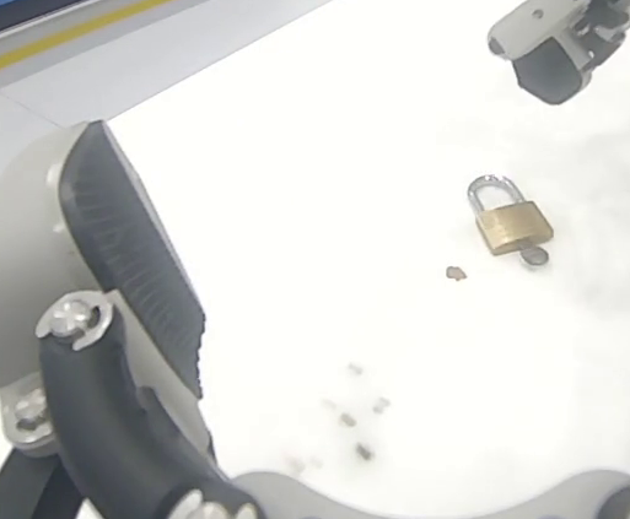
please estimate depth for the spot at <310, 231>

42.0 cm

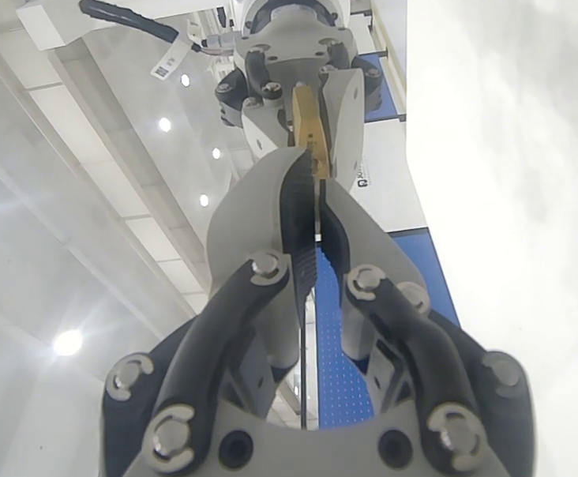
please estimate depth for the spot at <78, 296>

429.3 cm

